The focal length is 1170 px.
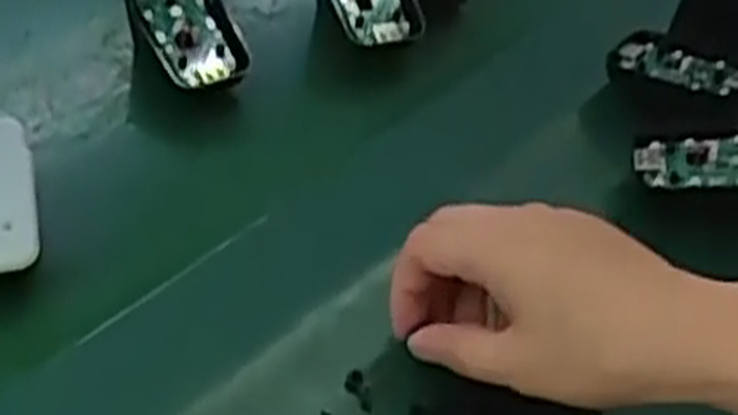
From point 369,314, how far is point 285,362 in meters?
0.04

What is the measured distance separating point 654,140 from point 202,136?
0.688ft

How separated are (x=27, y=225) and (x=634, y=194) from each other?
263 mm

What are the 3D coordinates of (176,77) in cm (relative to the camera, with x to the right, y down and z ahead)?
(-9.0, -6.1, 54.6)

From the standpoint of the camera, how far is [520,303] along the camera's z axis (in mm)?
404

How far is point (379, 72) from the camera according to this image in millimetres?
576

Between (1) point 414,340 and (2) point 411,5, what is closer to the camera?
(1) point 414,340

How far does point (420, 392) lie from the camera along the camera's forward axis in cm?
44.6

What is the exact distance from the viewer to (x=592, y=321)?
0.39 meters

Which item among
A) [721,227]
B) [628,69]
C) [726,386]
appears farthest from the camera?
[628,69]

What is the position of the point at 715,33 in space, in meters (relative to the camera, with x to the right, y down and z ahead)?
(0.164, -0.082, 0.565)

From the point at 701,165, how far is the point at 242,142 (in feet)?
0.70

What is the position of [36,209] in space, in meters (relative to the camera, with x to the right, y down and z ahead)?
(-0.131, 0.001, 0.456)

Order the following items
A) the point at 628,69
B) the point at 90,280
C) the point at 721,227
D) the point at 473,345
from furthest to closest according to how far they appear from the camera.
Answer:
the point at 628,69 > the point at 721,227 > the point at 90,280 > the point at 473,345

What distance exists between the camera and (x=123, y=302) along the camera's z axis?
1.547 feet

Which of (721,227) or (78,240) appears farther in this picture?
(721,227)

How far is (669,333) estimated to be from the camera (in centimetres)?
38.8

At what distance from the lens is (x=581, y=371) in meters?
0.39

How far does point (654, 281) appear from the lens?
1.313ft

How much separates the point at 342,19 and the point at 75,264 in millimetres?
192

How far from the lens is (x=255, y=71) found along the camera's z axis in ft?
1.81

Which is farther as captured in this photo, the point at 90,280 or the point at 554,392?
the point at 90,280
